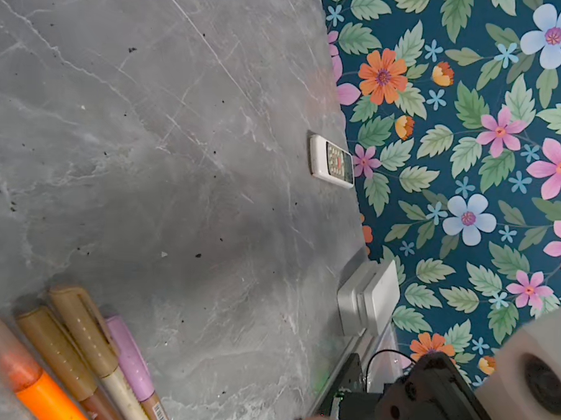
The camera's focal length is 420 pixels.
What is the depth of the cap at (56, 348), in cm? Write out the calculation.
Real span ≈ 5.6 cm
Opposite edges: (29, 312), (91, 394)
Span in pixels = sqrt((91 - 29)^2 + (394 - 312)^2) = 103 px
Depth = focal length * real span / span in pixels = 420 * 5.6 / 103 = 22.8 cm
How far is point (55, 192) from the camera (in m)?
0.244
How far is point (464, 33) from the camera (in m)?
0.682
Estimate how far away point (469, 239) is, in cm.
75.8
